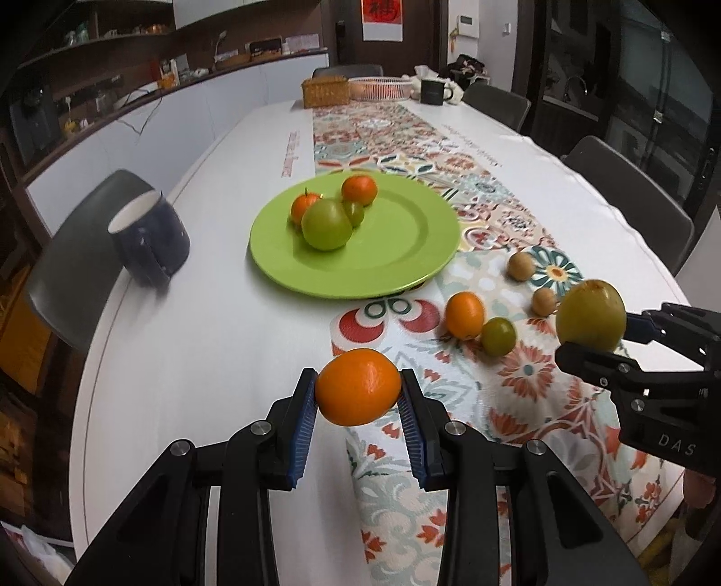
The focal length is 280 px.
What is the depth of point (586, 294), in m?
0.116
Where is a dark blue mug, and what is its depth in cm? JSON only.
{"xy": [148, 235], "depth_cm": 21.9}
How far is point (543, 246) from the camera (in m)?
0.275
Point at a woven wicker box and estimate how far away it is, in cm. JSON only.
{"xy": [321, 92], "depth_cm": 70.9}
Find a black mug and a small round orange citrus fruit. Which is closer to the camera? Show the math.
Black mug: pixel (434, 90), depth: about 71.4 cm
Small round orange citrus fruit: pixel (359, 385), depth: about 9.9 cm
Comparison: 9.9 < 71.4
Answer: small round orange citrus fruit
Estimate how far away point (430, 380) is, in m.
0.188
